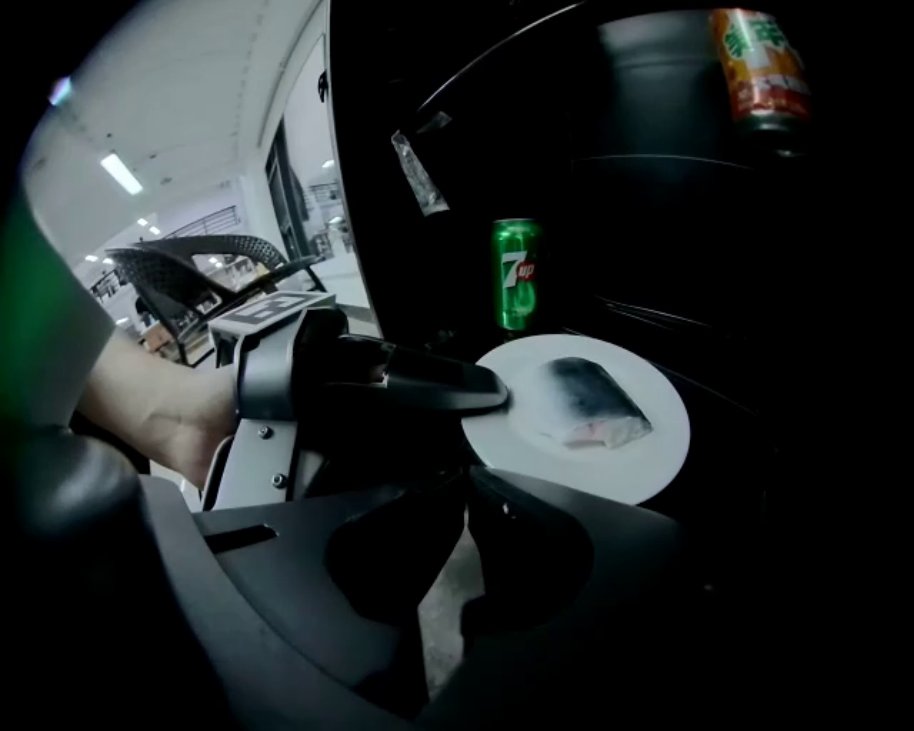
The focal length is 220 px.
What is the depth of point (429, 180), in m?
0.129
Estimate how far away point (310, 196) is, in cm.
154.4
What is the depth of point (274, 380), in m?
0.069
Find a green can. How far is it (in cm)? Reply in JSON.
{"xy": [516, 237], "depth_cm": 16.3}
